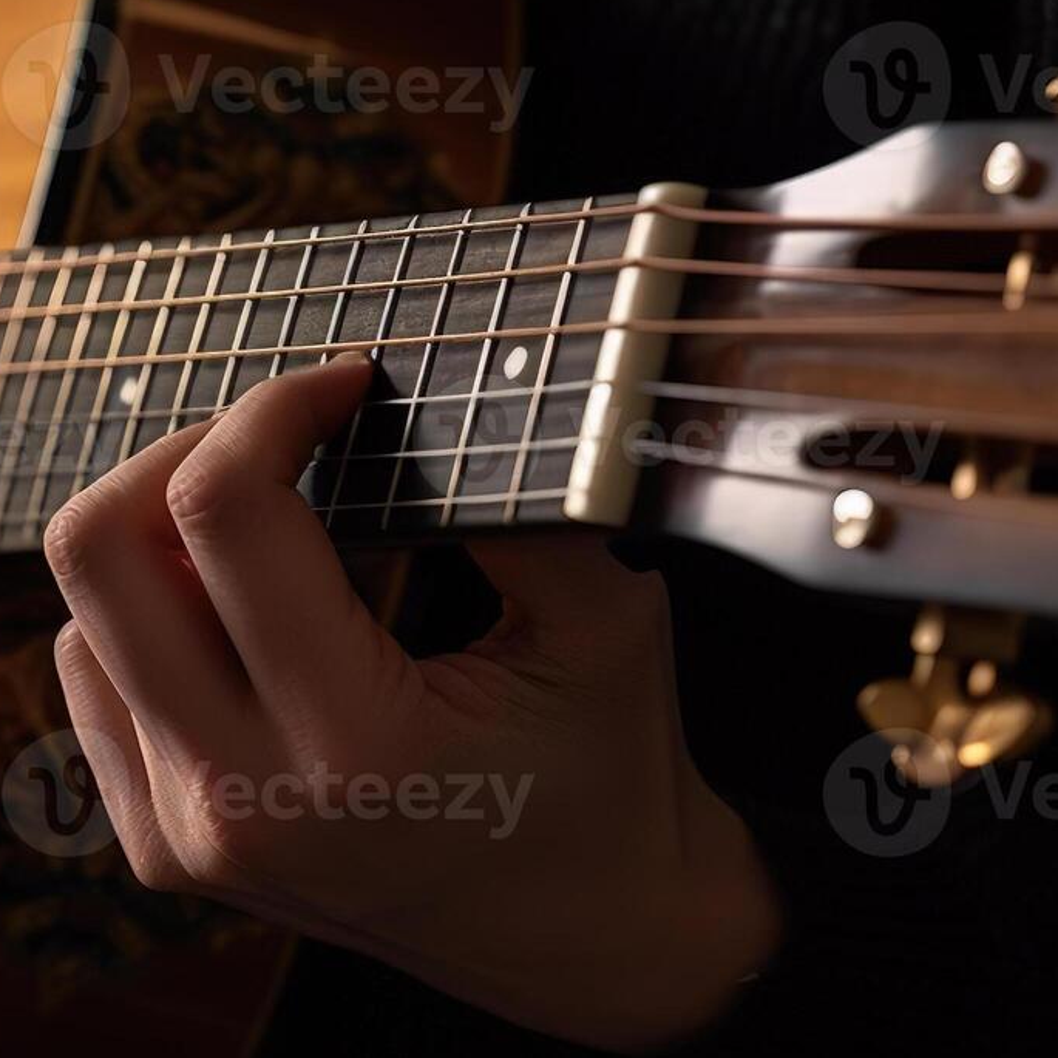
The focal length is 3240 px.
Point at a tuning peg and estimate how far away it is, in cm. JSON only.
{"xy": [952, 703], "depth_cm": 37.5}
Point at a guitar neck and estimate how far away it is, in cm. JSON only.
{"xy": [158, 360], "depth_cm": 48.2}
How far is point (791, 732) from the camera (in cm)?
50.4
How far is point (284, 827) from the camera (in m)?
0.434
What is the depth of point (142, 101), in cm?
54.6
